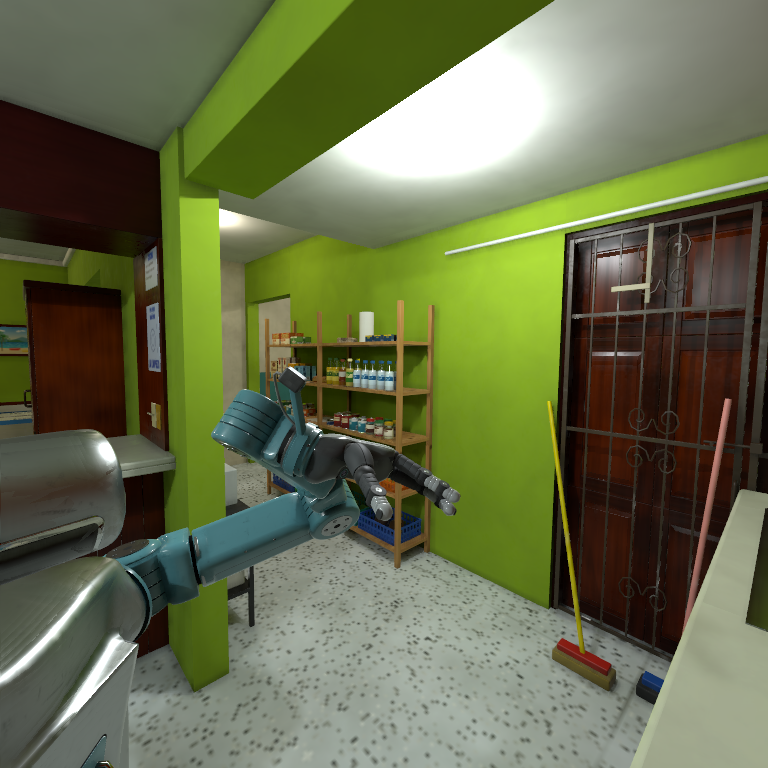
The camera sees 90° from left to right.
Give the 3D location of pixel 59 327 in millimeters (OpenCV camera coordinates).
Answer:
(-1873, -326, 2209)

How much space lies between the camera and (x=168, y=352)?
5.534ft

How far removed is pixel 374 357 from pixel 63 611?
2837 mm

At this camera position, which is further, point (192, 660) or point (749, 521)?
point (192, 660)

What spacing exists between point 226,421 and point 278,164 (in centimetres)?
125.8

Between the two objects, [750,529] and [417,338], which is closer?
[750,529]

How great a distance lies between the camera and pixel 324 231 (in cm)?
269.3

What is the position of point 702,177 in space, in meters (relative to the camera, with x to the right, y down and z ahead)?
(1.348, -0.874, 1.620)

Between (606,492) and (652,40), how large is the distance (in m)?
1.865

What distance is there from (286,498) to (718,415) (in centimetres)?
194.8

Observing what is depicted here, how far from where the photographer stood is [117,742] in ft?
1.517

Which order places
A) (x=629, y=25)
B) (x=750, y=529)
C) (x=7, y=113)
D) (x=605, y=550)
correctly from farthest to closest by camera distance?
(x=605, y=550), (x=7, y=113), (x=750, y=529), (x=629, y=25)

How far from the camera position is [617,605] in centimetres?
202.2

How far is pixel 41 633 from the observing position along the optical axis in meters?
0.362

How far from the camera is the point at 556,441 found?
2042 mm

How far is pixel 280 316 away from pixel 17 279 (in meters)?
3.076

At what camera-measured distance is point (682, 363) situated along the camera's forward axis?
5.851 feet

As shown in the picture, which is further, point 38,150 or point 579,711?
point 579,711

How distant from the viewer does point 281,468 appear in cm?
49.1

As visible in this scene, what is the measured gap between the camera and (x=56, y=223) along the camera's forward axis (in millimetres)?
1491

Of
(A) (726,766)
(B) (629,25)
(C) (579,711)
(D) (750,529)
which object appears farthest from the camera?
(C) (579,711)

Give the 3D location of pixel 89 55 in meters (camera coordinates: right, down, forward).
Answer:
(-0.860, -0.960, 1.118)

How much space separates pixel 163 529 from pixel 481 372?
6.406 ft
